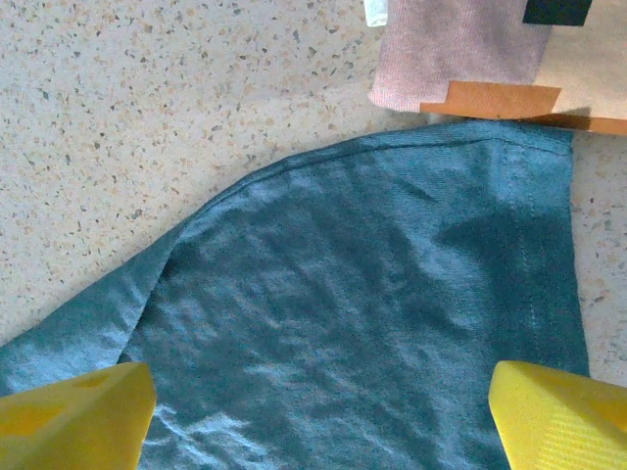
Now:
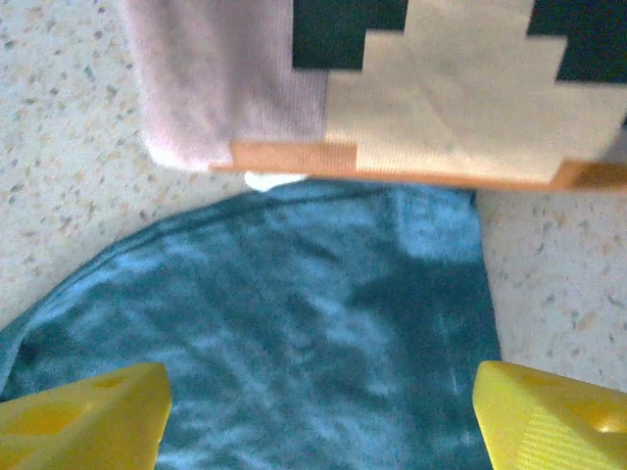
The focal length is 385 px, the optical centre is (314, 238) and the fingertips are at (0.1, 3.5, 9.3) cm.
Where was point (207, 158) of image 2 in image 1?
[423, 96]
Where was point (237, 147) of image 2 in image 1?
[454, 88]
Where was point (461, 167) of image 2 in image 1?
out of view
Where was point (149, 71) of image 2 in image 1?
[403, 20]
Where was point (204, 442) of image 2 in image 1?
[299, 357]
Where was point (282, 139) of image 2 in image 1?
[496, 82]
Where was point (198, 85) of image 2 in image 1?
[438, 33]
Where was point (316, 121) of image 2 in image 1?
[531, 67]
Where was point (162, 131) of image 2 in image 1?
[393, 72]
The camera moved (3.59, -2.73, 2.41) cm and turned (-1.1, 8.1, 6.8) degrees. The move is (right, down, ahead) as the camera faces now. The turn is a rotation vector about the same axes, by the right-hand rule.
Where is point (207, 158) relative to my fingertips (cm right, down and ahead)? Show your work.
In image 1: (423, 96)
Lens distortion: small
With the camera's turn undone = (423, 96) rotated by (1.1, -8.1, -6.8) degrees = (349, 83)
Shift in x = 349 − 207 = 142 px
Pixels from centre = 349 − 314 = 35 px
Depth = (focal length × move right − pixels from centre × move ahead) ÷ shift = (385 × 3.59 − 35 × 2.41) ÷ 142 = (1382.15 − 84.35) ÷ 142 = 1297.8 ÷ 142 = 9.1 cm
Right of the camera = (x − centre x) × depth ÷ focal length = (207 − 314) × 9.1 ÷ 385 = -2.5 cm
Down from the camera = (y − centre y) × depth ÷ focal length = (158 − 238) × 9.1 ÷ 385 = -1.9 cm
Offset = (right, down, depth) − fingertips = (-2.5, -1.9, 9.1) − (0.1, 3.5, 9.3) = (-2.6, -5.4, -0.2) cm
Is that point where the fingertips would close? no
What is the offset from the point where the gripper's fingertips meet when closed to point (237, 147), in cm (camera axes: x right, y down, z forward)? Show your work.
In image 1: (454, 88)
Lens distortion: small
With the camera's turn undone = (454, 88) rotated by (1.1, -8.1, -6.8) degrees = (378, 73)
Shift in x = 378 − 237 = 141 px
Pixels from centre = 378 − 314 = 64 px
Depth = (focal length × move right − pixels from centre × move ahead) ÷ shift = (385 × 3.59 − 64 × 2.41) ÷ 141 = (1382.15 − 154.24) ÷ 141 = 1227.91 ÷ 141 = 8.7 cm
Right of the camera = (x − centre x) × depth ÷ focal length = (237 − 314) × 8.7 ÷ 385 = -1.7 cm
Down from the camera = (y − centre y) × depth ÷ focal length = (147 − 238) × 8.7 ÷ 385 = -2.1 cm
Offset = (right, down, depth) − fingertips = (-1.7, -2.1, 8.7) − (0.1, 3.5, 9.3) = (-1.8, -5.6, -0.6) cm
Is that point where the fingertips would close? no
